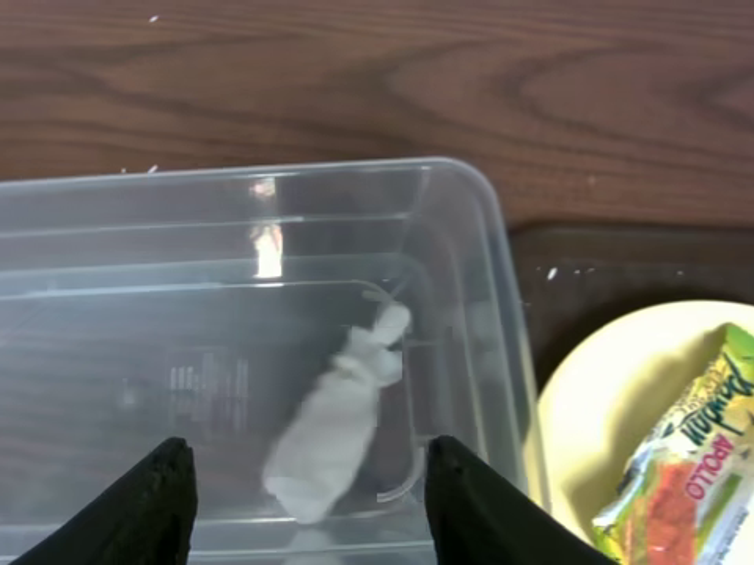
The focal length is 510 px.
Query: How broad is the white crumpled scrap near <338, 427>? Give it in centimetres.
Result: 3 centimetres
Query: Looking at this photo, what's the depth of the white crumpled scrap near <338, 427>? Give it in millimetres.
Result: 241 millimetres
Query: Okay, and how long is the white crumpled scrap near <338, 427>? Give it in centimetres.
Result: 11 centimetres
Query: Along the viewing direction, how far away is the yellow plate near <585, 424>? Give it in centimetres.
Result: 23 centimetres
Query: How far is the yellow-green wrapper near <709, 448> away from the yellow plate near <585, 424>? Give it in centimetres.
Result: 5 centimetres
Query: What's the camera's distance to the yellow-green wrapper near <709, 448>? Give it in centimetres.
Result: 23 centimetres
